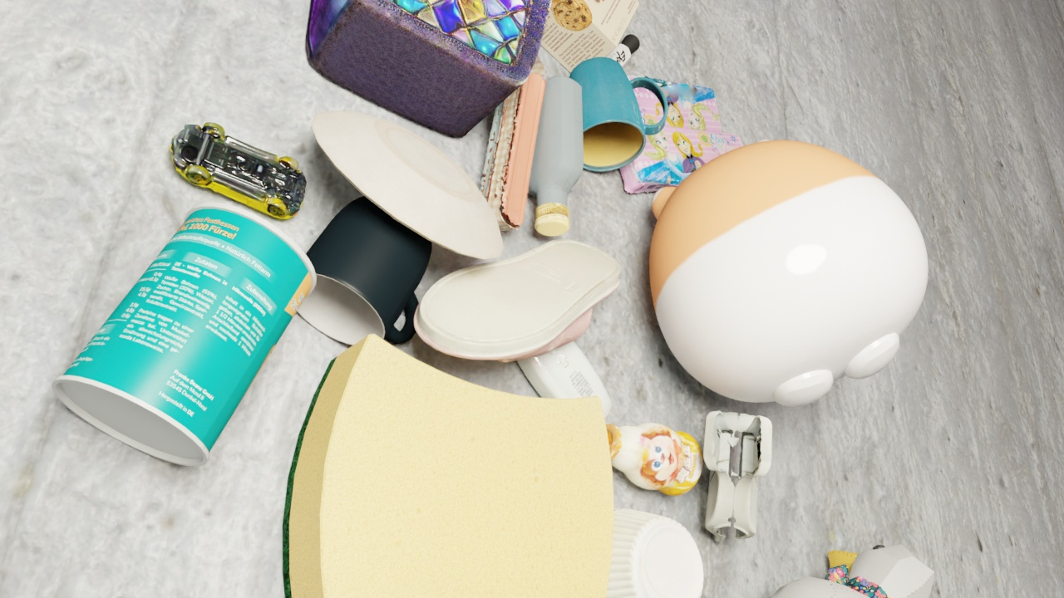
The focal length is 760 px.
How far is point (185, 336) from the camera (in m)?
0.456
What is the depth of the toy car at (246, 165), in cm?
59.7
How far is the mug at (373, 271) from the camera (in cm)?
61.3
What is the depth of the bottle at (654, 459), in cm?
72.9
